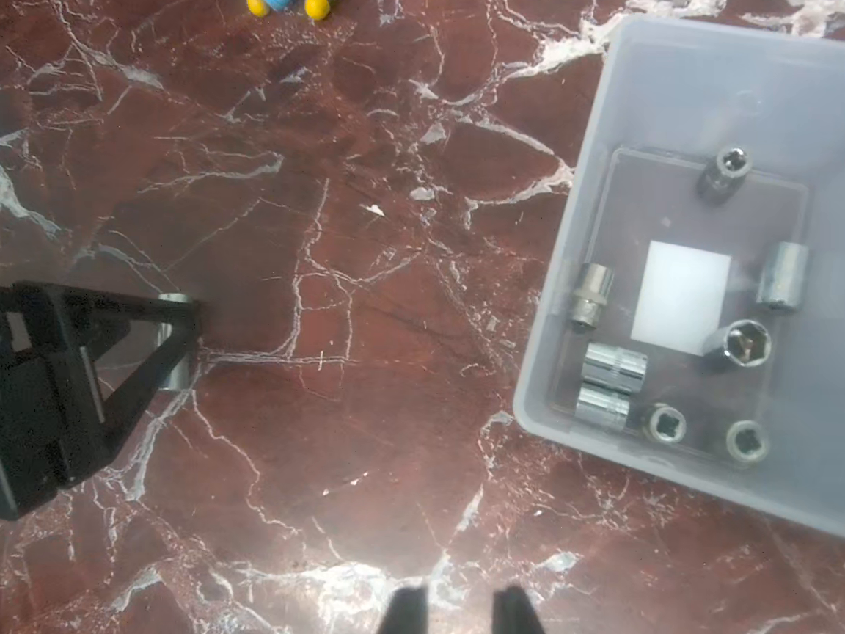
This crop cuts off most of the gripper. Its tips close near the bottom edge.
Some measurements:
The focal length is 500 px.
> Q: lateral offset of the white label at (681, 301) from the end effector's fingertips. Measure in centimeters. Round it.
10 cm to the right
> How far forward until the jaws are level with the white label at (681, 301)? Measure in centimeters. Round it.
15 cm
